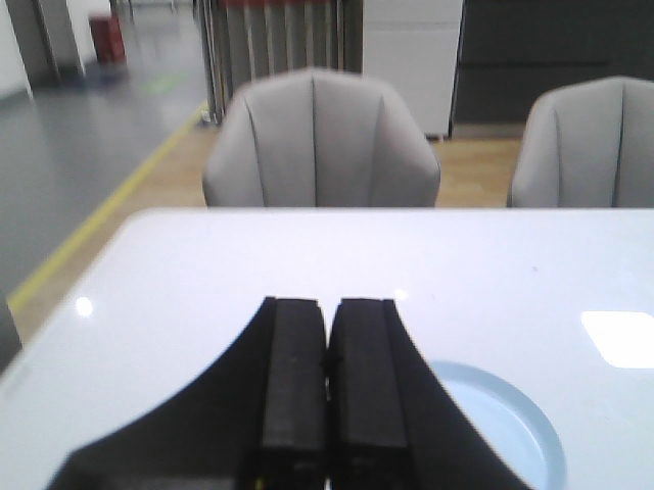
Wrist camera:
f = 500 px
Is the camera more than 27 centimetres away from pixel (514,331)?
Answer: Yes.
